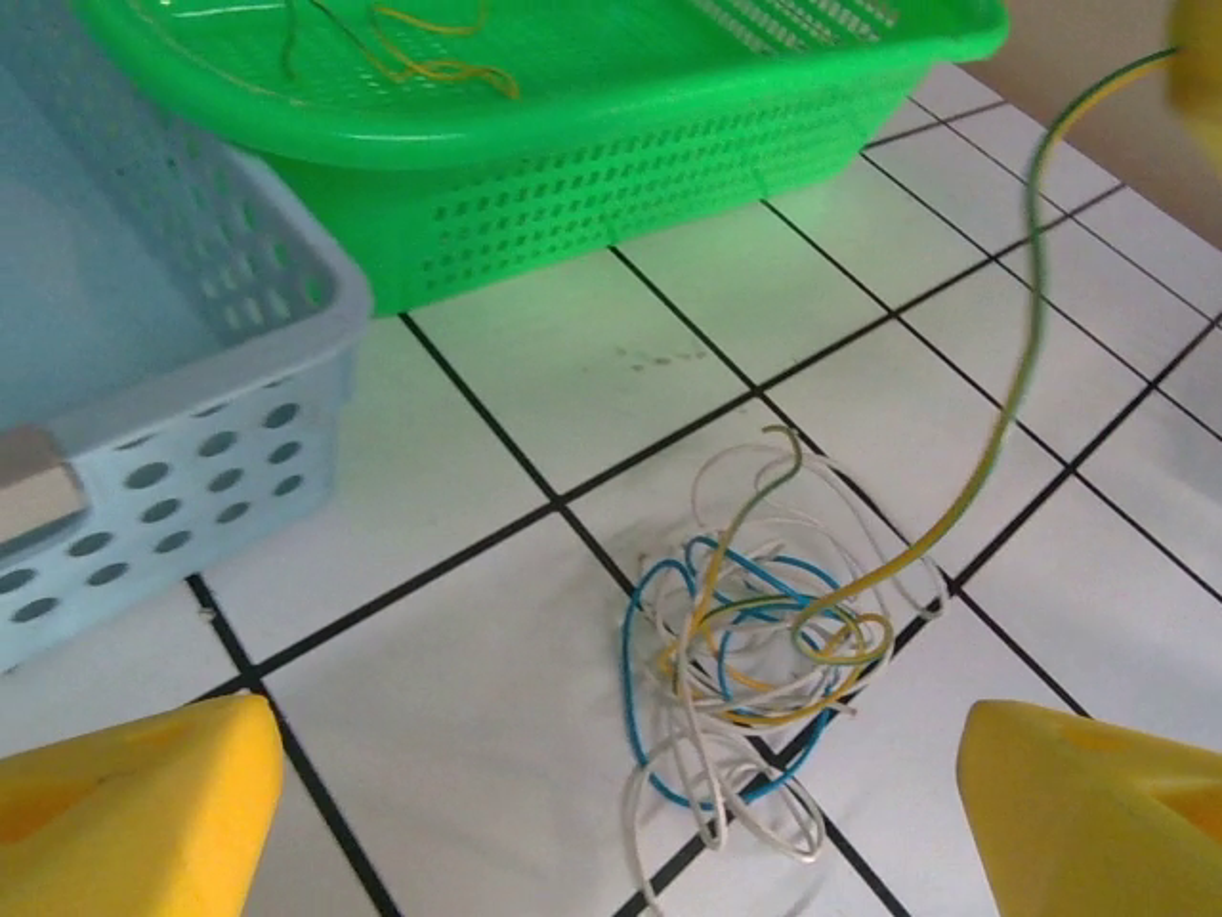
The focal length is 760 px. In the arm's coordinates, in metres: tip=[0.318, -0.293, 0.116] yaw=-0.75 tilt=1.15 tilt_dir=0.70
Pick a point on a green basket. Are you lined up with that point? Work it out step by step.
Green basket: pixel (663, 113)
Where the gripper would land if it went straight down: (495, 887)
Gap right in the picture ≈ 0.018 m
Gap up in the picture ≈ 0.185 m
Picture right, in the arm's axes = (cos(yaw), sin(yaw)) = (cos(-0.75), sin(-0.75)) = (0.732, -0.682)
Picture up, in the arm's axes = (-sin(yaw), cos(yaw)) = (0.682, 0.732)
Move = gap right × picture right + gap up × picture up = 0.018 × (0.732, -0.682) + 0.185 × (0.682, 0.732) = (0.139, 0.123) m
Target = tip + move = (0.318, -0.293) + (0.139, 0.123) = (0.457, -0.170) m
Length of the move = √(0.139² + 0.123²) = 0.186 m
Lined up (within 0.02 m)? 0.186 ≥ 0.02, so no
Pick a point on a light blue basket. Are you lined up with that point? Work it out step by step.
Light blue basket: pixel (184, 314)
Where the gripper would land if it went straight down: (495, 887)
Gap right in the picture ≈ -0.117 m
Gap up in the picture ≈ 0.158 m
Picture right, in the arm's axes = (cos(yaw), sin(yaw)) = (cos(-0.75), sin(-0.75)) = (0.732, -0.682)
Picture up, in the arm's axes = (-sin(yaw), cos(yaw)) = (0.682, 0.732)
Move = gap right × picture right + gap up × picture up = -0.117 × (0.732, -0.682) + 0.158 × (0.682, 0.732) = (0.022, 0.195) m
Target = tip + move = (0.318, -0.293) + (0.022, 0.195) = (0.340, -0.098) m
Length of the move = √(0.022² + 0.195²) = 0.196 m
Lined up (within 0.02 m)? 0.196 ≥ 0.02, so no
